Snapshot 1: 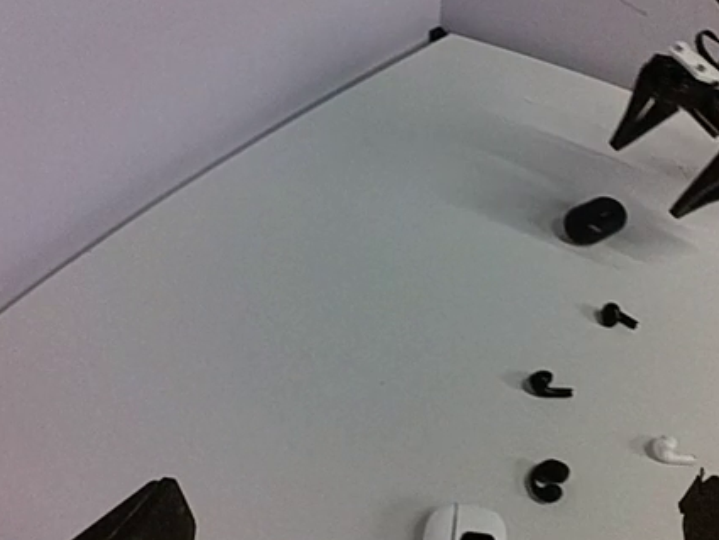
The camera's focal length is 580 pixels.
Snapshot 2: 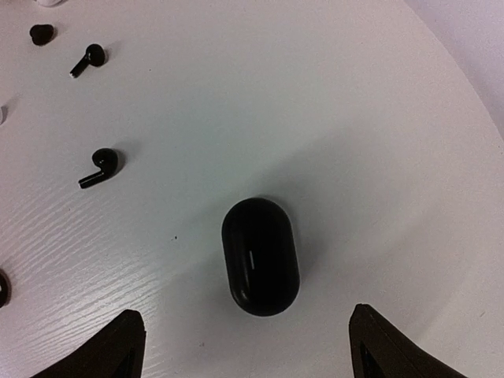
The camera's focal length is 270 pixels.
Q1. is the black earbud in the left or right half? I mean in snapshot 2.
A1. left

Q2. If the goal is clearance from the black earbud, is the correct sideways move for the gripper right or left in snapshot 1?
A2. left

